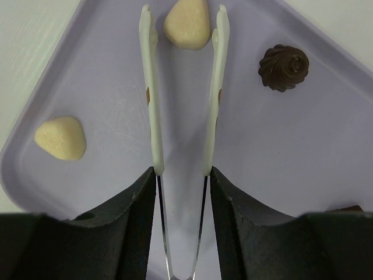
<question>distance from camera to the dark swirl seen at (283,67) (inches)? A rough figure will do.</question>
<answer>Approximately 5 inches.</answer>
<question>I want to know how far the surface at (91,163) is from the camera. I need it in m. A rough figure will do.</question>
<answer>Approximately 0.17 meters.</answer>
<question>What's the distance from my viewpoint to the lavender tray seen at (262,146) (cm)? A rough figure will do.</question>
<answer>Approximately 16 centimeters.</answer>
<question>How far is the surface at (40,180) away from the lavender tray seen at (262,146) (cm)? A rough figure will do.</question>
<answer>Approximately 17 centimeters.</answer>
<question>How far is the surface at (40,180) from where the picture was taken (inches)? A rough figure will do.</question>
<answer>Approximately 7 inches.</answer>
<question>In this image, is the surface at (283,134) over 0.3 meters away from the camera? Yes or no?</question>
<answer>No.</answer>
